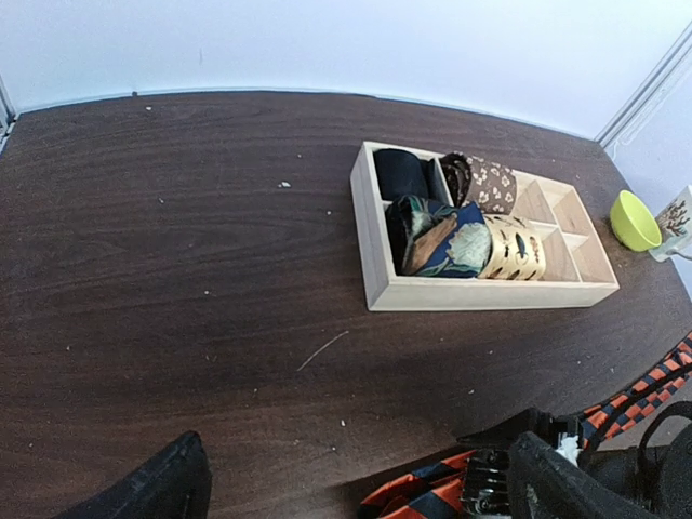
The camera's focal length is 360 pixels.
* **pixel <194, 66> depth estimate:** 39.0 cm
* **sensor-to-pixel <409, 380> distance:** 29.6 cm
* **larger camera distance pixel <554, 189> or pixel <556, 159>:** Pixel <556, 159>
